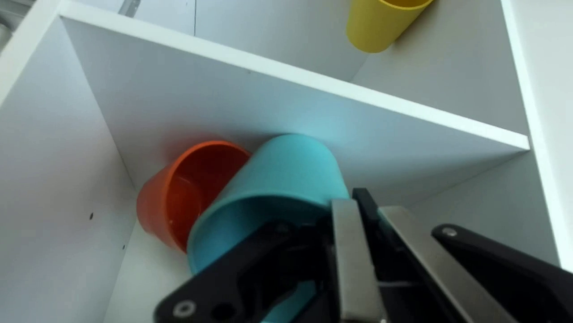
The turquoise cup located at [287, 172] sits 15 cm from the camera.
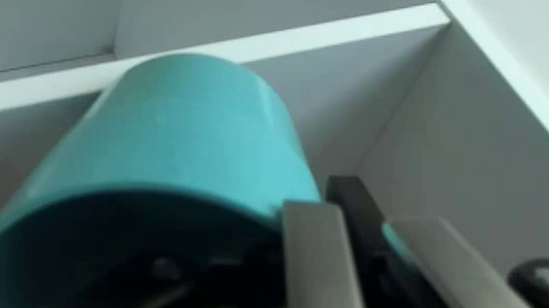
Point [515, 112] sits 25 cm from the camera.
